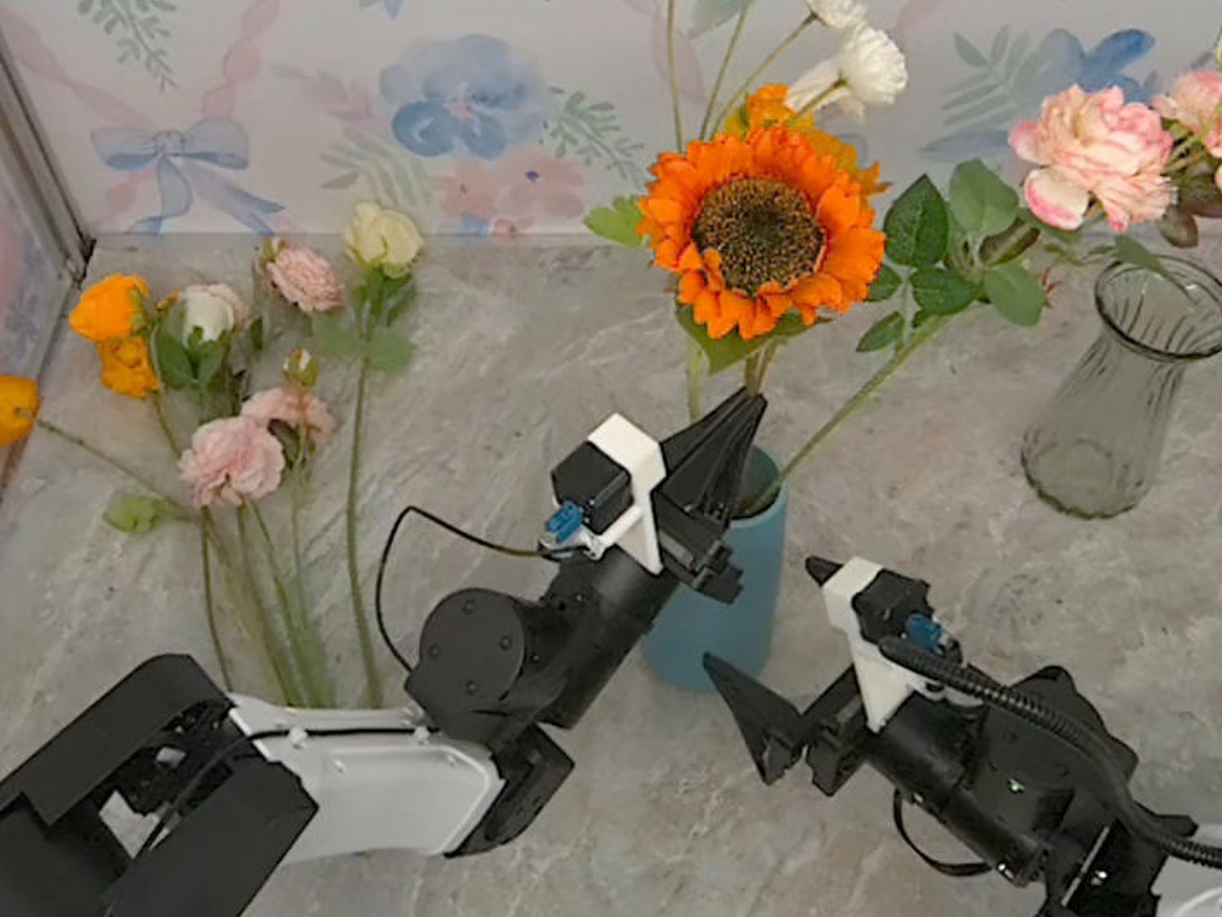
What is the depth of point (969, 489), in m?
1.06
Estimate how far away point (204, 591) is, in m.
0.98
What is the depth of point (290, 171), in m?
1.21
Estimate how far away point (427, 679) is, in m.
0.62
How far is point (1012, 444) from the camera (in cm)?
108.9
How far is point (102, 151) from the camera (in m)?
1.19
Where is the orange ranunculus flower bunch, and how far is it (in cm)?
(107, 308), 111.3 cm
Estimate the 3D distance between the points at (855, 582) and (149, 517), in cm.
60.2
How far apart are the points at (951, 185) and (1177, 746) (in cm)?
51.1
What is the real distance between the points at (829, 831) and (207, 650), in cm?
46.8
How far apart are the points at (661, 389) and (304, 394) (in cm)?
30.4
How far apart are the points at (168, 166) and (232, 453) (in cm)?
36.6
